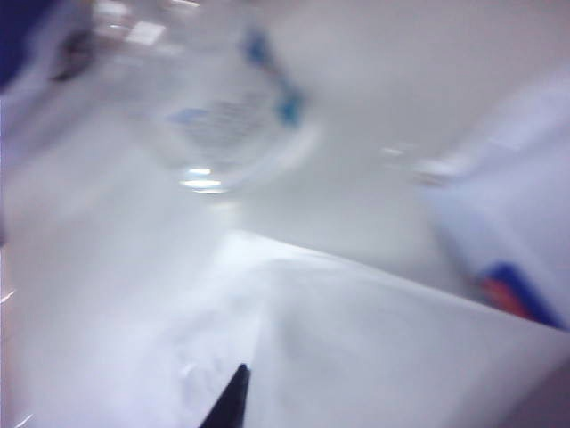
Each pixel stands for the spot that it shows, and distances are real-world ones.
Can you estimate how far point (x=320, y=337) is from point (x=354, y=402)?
Around 2.7 centimeters.

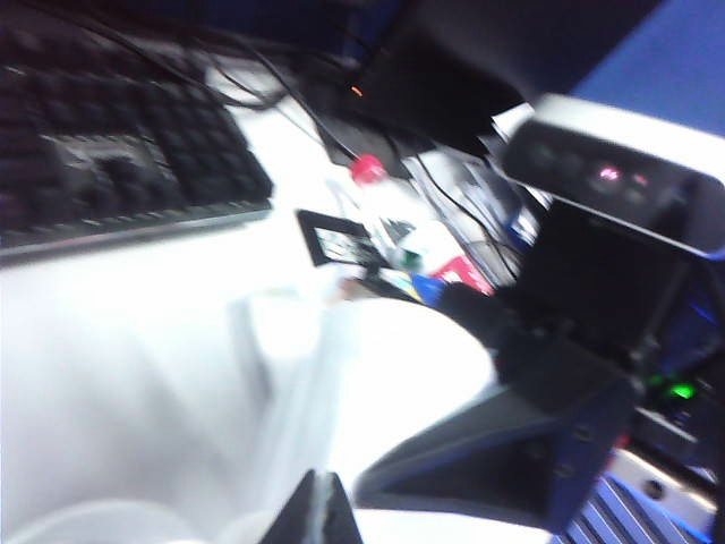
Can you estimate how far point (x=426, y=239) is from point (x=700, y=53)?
Around 46.8 centimeters.

